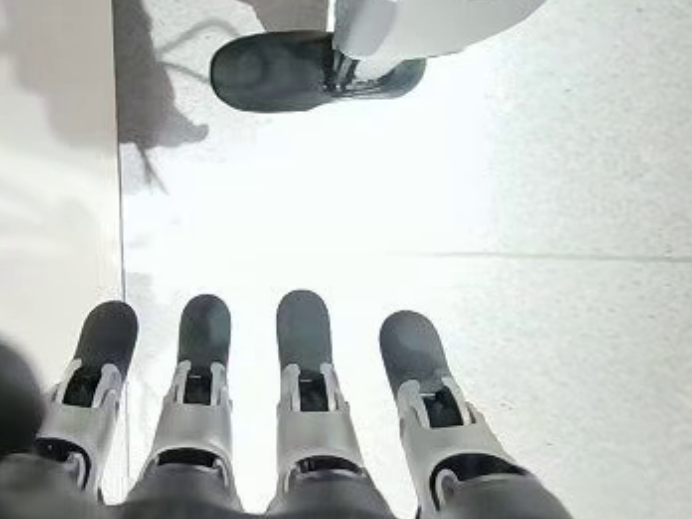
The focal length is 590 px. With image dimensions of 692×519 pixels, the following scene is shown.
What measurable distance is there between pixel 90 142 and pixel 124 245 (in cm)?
14.7

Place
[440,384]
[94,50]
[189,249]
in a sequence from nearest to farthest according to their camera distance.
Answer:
[440,384], [94,50], [189,249]

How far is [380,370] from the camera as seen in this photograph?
590 millimetres

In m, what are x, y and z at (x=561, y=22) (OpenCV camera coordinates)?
(0.169, -0.191, 0.564)

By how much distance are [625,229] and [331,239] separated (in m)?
0.25

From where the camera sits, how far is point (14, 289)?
280 millimetres

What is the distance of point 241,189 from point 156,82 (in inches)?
4.71

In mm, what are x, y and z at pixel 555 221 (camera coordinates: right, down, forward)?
(178, -30, 587)

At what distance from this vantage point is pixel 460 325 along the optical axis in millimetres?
592

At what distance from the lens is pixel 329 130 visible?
21.58 inches

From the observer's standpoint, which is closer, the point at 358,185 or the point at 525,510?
the point at 525,510

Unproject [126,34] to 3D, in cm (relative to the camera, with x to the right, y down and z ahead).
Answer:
(-18.8, -19.5, 50.4)

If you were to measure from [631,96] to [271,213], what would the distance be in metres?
0.31

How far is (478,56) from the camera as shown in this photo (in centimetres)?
55.7

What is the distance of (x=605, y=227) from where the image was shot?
593 mm

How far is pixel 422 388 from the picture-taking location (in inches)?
4.37

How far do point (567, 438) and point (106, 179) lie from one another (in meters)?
0.49

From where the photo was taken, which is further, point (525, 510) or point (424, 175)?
point (424, 175)

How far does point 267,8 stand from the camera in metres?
0.52

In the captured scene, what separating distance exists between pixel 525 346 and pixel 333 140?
0.26 metres

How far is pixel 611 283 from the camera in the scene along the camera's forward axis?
1.973ft

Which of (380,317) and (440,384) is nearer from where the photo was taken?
(440,384)

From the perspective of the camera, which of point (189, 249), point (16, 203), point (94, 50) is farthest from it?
point (189, 249)
